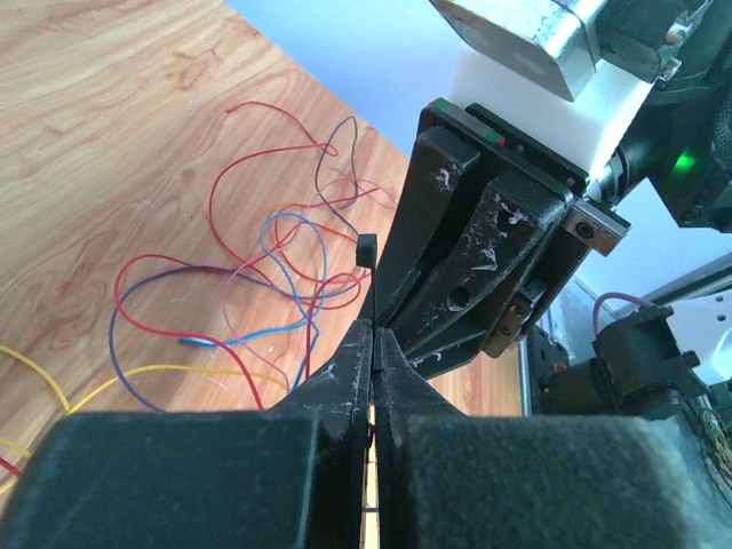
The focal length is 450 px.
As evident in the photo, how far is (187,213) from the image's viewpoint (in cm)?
30.9

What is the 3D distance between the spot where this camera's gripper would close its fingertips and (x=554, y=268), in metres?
0.075

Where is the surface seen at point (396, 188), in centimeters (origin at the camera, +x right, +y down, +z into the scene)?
(2.7, -10.4, 51.3)

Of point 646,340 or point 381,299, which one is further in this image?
point 646,340

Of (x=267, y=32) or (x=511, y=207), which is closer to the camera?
(x=511, y=207)

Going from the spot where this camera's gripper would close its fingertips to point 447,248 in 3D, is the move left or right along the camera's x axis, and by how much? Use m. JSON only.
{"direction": "right", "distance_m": 0.029}

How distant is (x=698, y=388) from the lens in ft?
1.183

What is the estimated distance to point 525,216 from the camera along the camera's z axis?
5.16 inches

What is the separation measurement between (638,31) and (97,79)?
353mm

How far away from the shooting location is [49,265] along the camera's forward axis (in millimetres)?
235

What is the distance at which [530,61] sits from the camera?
0.377 feet

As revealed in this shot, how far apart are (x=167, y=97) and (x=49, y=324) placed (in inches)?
8.51

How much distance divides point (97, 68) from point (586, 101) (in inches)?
13.67

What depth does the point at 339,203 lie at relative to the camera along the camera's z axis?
1.400 ft

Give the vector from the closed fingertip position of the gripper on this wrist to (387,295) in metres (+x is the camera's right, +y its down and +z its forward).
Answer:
(0.006, -0.012, 0.020)

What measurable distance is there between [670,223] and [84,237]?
74.6cm

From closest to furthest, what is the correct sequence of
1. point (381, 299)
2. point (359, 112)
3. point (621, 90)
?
point (621, 90) → point (381, 299) → point (359, 112)

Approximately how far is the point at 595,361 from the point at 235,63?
0.451 metres

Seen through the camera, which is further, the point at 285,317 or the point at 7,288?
the point at 285,317

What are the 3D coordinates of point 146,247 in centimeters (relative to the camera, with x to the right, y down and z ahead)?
(-14.1, -1.9, 27.6)

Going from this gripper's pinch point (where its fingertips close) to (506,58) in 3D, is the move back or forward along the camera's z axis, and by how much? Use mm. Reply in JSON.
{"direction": "back", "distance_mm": 20}

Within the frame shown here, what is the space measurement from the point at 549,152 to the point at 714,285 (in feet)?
2.400

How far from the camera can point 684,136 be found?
0.199 m

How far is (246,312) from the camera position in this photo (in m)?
0.298

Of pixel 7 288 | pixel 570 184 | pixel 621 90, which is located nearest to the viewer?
pixel 621 90

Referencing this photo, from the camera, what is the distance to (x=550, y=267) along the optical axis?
0.169m

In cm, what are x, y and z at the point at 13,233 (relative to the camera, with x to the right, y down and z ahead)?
(-18.9, -2.3, 23.1)
